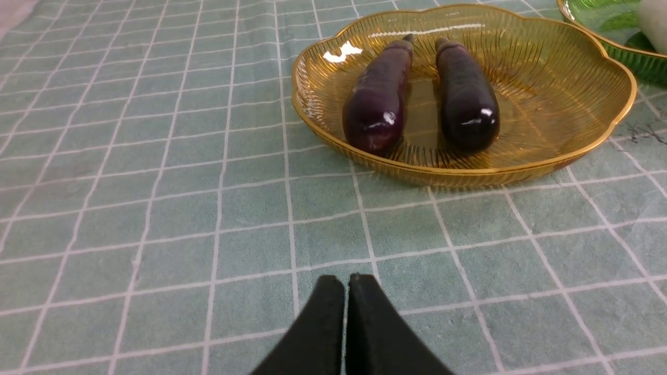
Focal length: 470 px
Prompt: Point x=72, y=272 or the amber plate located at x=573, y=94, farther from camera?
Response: amber plate located at x=573, y=94

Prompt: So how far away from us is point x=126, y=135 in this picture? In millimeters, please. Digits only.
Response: 400

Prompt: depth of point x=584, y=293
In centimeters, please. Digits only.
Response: 25.1

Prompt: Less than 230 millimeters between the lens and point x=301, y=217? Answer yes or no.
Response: no

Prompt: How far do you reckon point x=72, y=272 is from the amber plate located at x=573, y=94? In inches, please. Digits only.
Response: 15.1

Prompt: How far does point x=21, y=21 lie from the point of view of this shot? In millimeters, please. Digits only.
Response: 621

